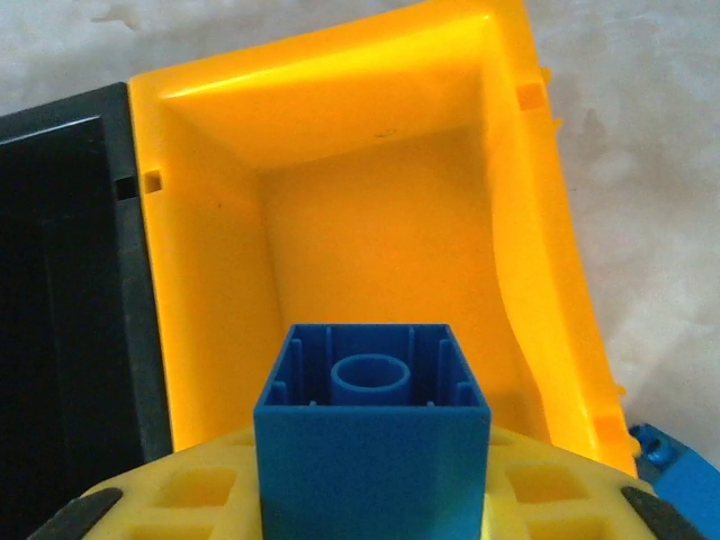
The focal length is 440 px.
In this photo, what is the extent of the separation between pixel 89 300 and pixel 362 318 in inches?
5.51

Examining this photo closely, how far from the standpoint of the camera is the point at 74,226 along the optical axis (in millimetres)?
225

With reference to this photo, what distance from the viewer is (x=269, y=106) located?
14.6cm

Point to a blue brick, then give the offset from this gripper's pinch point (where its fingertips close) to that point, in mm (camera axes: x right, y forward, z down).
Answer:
(371, 451), offset (1, -36, -12)

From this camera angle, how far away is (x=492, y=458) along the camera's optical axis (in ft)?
0.238

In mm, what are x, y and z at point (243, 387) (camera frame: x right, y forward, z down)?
(-41, 157, 40)

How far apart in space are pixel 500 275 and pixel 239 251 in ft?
0.329

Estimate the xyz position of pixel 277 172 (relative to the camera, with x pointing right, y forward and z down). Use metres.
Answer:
(-0.039, 0.206, -0.047)

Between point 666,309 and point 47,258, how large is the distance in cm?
29.2

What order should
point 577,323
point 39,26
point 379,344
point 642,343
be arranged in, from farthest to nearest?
point 39,26 > point 642,343 > point 577,323 > point 379,344

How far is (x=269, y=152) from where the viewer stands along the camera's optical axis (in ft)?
0.602

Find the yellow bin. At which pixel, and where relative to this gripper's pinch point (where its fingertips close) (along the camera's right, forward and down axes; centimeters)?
[204, 282], offset (-5.1, 5.0, -3.3)

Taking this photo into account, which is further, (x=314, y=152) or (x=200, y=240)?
(x=314, y=152)

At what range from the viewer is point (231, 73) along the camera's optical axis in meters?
0.132

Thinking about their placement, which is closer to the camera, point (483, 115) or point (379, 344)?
point (379, 344)

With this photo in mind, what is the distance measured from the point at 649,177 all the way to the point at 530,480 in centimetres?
16.7

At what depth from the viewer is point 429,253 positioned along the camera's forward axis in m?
0.196

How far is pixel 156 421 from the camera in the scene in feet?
0.426

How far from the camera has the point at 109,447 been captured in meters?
0.215
